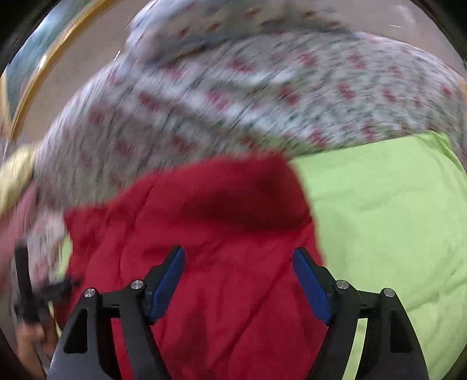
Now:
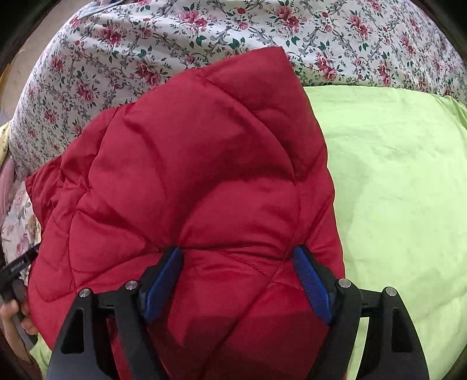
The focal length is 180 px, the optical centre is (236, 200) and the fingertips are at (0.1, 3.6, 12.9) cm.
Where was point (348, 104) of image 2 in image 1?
[335, 167]
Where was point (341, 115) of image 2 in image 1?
[329, 179]
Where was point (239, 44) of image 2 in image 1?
[251, 127]
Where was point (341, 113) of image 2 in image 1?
[328, 176]
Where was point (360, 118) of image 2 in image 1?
[343, 180]
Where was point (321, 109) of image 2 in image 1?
[313, 176]
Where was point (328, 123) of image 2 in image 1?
[318, 188]
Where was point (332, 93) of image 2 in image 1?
[322, 160]
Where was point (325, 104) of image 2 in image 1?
[315, 171]
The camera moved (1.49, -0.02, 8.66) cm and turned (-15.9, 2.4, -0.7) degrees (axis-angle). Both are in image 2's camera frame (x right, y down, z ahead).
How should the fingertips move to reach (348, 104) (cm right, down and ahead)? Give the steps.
Same point in image 1: (335, 167)
Lens distortion: too large to triangulate
Depth by eye ≈ 20.1 cm
Right of the camera ≈ 16.5 cm
Down from the camera ≈ -14.2 cm
Offset = (right, down, depth) − fingertips = (16.5, -14.2, 20.1) − (0.1, 3.6, 12.9) = (16.4, -17.8, 7.2) cm
Would closing now pinch that exact spot? no
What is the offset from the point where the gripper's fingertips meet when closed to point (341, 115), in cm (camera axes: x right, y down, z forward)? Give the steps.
Same point in image 1: (329, 179)
Lens distortion: too large to triangulate
Depth by eye ≈ 19.3 cm
Right of the camera ≈ 14.1 cm
Down from the camera ≈ -11.3 cm
Offset = (right, down, depth) − fingertips = (14.1, -11.3, 19.3) − (0.1, 3.6, 12.9) = (14.0, -14.9, 6.4) cm
Would closing now pinch that exact spot? no
